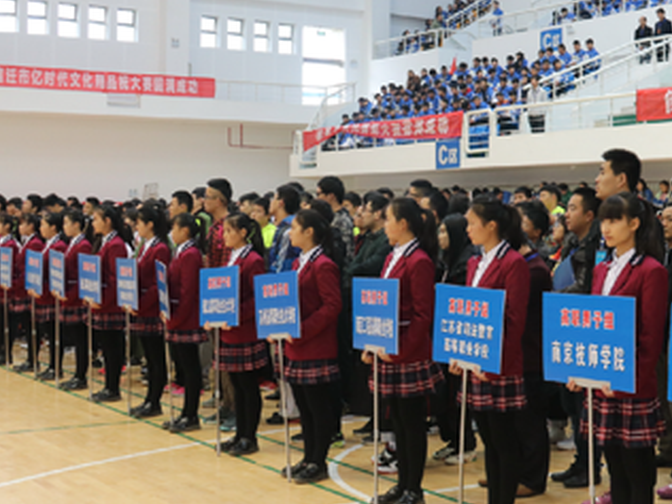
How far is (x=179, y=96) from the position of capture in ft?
86.0

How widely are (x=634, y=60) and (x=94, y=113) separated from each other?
13.6 metres

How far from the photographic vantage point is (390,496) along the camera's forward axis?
230 inches

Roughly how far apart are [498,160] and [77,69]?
42.1ft

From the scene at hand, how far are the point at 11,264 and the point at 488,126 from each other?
11078 mm

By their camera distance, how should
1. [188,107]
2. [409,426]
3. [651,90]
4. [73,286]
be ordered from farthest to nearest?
[188,107] → [651,90] → [73,286] → [409,426]

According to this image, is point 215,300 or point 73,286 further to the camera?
point 73,286

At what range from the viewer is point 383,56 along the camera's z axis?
29446 millimetres

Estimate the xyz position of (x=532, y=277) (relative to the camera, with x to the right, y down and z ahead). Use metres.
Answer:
(1.16, 0.15, 5.68)

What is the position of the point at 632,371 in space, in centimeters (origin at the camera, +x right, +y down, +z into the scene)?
(129, 52, 419)

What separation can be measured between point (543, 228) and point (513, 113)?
42.2 ft

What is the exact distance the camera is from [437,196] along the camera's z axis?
7652 mm

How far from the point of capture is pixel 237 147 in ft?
94.0

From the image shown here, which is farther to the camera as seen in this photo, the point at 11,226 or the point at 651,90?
the point at 651,90

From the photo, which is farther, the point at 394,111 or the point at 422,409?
the point at 394,111

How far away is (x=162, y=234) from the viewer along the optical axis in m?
8.49

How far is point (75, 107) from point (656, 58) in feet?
47.0

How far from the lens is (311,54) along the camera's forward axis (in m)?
29.2

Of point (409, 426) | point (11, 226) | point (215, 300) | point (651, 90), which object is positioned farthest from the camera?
point (651, 90)

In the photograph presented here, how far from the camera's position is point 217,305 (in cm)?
671

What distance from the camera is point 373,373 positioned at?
597 centimetres

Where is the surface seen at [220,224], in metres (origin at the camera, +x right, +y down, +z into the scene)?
(-0.95, -0.23, 8.13)

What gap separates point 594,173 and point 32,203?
11.6 metres
